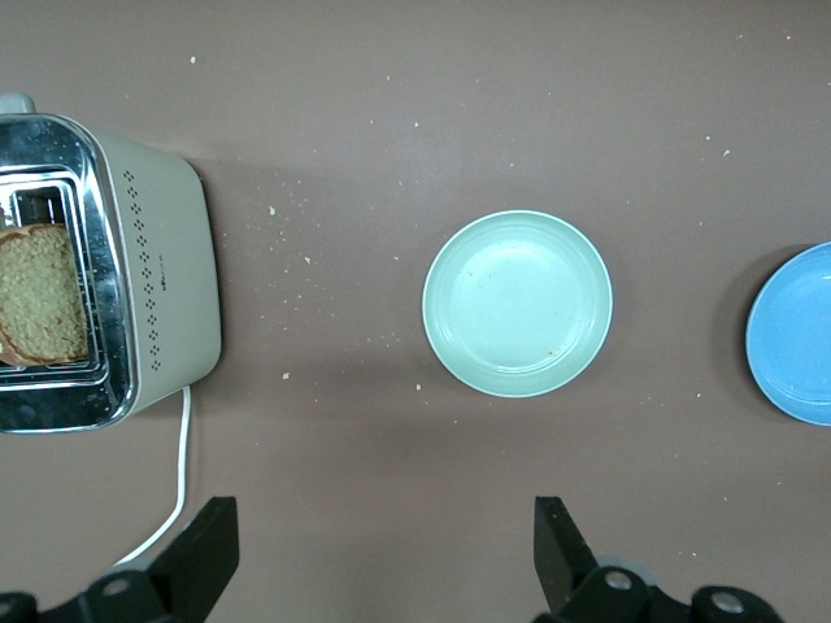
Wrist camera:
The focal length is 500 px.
compared to the mint-green plate located at (517, 288), the toaster is more to the left in this shot.
Gripper direction (vertical, image) to get closer to the toaster: up.
Seen from the camera, the offset of the mint-green plate located at (517, 288) from the bread slice located at (42, 308) is 38.9 cm right, 2.4 cm up and 16.6 cm forward.
